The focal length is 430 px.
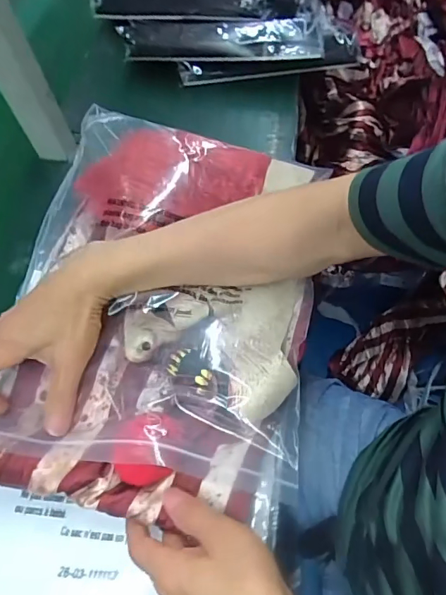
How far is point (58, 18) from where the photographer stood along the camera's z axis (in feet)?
3.276

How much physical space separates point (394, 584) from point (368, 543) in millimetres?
43

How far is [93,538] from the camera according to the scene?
0.391 meters

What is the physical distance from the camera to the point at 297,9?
2.189 ft

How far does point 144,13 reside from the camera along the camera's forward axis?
72.5cm

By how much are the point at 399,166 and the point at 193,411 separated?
26.7 cm

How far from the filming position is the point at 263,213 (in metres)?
0.395

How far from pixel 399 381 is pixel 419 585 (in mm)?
827

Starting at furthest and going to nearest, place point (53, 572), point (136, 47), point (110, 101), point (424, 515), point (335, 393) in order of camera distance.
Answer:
point (110, 101)
point (136, 47)
point (335, 393)
point (53, 572)
point (424, 515)

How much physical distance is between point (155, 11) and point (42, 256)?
1.532 feet

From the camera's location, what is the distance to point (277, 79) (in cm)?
71.7

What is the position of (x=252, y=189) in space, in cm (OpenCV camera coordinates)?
(3.7, -11.9, 47.5)

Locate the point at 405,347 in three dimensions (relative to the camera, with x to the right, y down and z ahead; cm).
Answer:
(50.7, 13.7, 112.4)

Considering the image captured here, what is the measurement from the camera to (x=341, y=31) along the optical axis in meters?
0.696

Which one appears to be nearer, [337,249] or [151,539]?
[151,539]

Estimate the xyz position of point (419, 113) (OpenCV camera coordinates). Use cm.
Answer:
(39.1, -36.1, 80.3)

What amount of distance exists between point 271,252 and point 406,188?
13.1 centimetres

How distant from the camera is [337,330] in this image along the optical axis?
1.289 m

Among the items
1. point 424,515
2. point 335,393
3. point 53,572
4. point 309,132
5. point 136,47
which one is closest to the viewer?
point 424,515

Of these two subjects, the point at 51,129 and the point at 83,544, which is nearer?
the point at 83,544

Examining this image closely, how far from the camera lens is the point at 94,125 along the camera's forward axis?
0.522m

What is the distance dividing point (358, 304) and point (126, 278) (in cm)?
97.7

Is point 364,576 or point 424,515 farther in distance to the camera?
point 364,576
